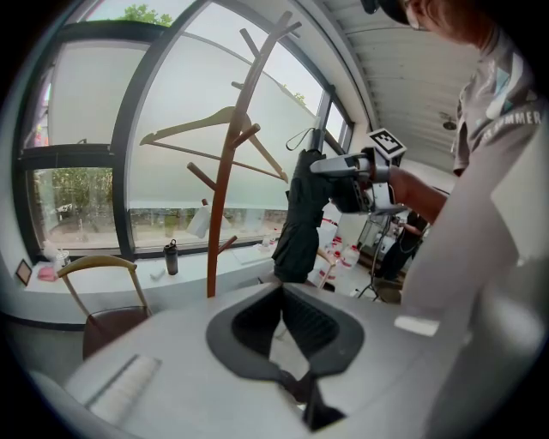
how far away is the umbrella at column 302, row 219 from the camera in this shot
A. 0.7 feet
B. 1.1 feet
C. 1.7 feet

A. 0.7 feet

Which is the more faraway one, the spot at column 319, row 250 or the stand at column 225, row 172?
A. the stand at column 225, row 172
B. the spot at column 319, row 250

B. the spot at column 319, row 250

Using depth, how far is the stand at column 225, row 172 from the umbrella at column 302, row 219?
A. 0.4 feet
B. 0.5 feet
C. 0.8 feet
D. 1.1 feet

C. 0.8 feet

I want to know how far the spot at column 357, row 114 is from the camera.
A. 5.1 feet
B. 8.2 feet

A. 5.1 feet

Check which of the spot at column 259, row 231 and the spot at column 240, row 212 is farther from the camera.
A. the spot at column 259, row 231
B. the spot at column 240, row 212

A. the spot at column 259, row 231

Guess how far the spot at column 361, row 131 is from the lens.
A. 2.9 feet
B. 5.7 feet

B. 5.7 feet

